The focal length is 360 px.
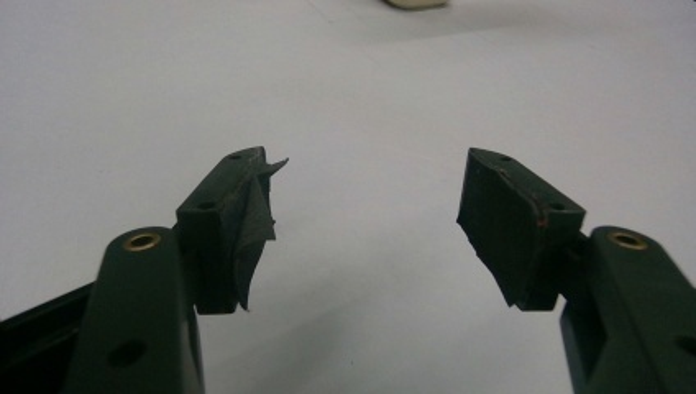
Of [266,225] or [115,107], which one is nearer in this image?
[266,225]

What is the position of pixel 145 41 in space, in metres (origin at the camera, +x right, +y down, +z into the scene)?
(-0.135, -0.103, 0.235)

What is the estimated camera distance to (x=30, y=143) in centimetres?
16.5

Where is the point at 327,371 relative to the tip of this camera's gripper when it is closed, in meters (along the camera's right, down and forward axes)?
(-0.012, 0.063, 0.011)

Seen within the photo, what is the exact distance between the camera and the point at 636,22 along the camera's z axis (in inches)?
15.60

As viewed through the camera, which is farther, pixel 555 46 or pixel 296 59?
pixel 555 46

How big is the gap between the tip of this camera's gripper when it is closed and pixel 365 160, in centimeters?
8.3

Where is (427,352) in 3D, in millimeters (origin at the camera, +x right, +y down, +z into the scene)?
(29, 56, 128)

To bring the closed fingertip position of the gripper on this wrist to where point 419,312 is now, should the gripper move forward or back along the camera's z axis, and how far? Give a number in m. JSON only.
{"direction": "forward", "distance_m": 0.030}

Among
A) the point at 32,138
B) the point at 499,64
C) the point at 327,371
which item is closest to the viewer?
the point at 327,371

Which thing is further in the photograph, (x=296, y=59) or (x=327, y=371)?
(x=296, y=59)

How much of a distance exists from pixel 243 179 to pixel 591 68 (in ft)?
1.103

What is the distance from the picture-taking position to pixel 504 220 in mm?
90

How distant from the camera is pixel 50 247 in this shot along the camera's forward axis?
134 mm

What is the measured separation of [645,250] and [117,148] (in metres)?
0.200

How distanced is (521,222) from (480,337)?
70 mm

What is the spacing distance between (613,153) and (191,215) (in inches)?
10.00

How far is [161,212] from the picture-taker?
150mm

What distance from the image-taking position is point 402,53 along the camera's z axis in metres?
0.273

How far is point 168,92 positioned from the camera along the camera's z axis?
20.4cm

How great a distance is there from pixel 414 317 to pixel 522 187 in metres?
0.072

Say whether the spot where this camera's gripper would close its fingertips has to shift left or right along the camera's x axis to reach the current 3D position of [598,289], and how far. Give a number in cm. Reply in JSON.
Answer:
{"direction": "right", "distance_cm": 4.2}

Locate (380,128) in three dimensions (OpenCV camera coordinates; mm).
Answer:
(18, -40, 208)

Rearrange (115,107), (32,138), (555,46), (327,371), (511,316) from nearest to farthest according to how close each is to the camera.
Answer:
1. (327,371)
2. (511,316)
3. (32,138)
4. (115,107)
5. (555,46)

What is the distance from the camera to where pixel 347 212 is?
16.5 cm

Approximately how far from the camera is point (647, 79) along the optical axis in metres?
0.304

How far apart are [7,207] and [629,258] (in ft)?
0.670
